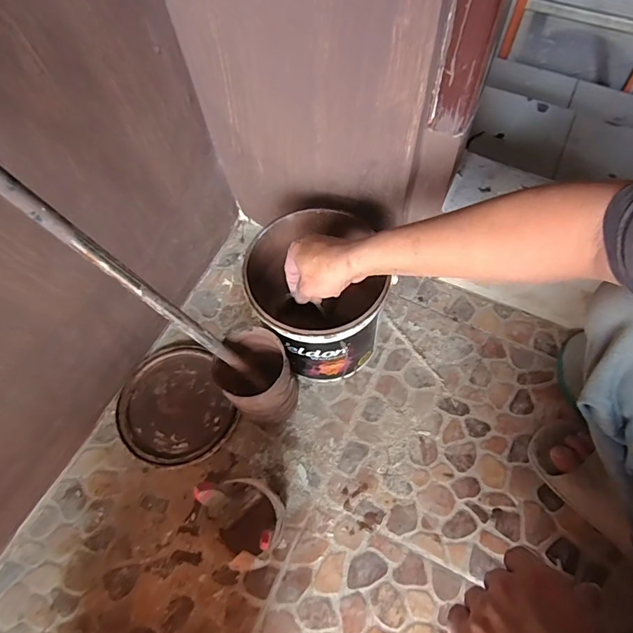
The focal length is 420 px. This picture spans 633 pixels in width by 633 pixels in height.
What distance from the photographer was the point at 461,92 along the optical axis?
1.431 ft

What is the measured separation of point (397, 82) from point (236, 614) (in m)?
0.628

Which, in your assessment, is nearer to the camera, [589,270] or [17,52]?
[589,270]

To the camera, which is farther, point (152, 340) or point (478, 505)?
point (152, 340)

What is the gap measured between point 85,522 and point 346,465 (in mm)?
360

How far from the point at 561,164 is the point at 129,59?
0.715m

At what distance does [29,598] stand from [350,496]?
42.9cm

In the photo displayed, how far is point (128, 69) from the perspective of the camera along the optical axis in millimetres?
465

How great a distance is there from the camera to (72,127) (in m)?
0.435

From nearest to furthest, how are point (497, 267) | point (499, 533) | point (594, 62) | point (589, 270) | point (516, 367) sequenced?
1. point (589, 270)
2. point (497, 267)
3. point (499, 533)
4. point (516, 367)
5. point (594, 62)

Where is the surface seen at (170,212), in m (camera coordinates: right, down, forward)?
(-0.206, -0.147, 0.617)

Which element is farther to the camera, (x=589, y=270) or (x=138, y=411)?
(x=138, y=411)

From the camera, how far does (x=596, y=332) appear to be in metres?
0.331

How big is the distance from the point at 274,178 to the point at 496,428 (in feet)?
1.607

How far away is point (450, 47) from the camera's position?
406 millimetres

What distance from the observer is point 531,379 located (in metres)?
0.624

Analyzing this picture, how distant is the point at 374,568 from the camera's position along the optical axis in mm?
527

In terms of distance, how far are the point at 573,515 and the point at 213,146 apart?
71.8 cm

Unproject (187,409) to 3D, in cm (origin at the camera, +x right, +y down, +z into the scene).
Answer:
(-18.9, 13.8, 63.3)

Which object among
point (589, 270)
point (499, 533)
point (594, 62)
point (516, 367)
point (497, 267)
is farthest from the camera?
point (594, 62)

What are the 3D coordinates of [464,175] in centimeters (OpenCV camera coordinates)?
(21.8, -20.6, 61.4)

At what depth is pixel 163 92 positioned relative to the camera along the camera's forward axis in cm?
51.6

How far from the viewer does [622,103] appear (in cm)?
102.3
